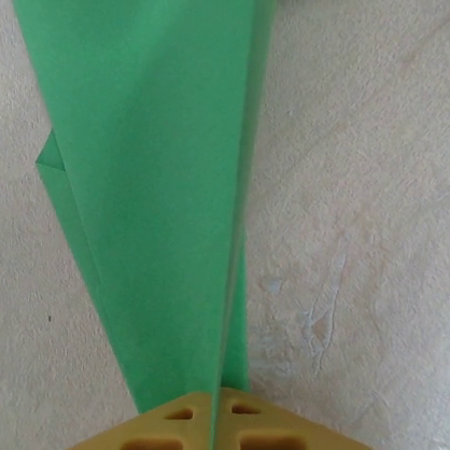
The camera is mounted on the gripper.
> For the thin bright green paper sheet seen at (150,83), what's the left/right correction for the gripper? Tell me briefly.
1.6 cm to the left, roughly.
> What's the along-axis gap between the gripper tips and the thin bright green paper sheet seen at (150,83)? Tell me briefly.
4.9 cm ahead.
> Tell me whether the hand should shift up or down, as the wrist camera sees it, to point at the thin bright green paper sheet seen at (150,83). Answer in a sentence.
Go up to aim at the thin bright green paper sheet seen at (150,83).
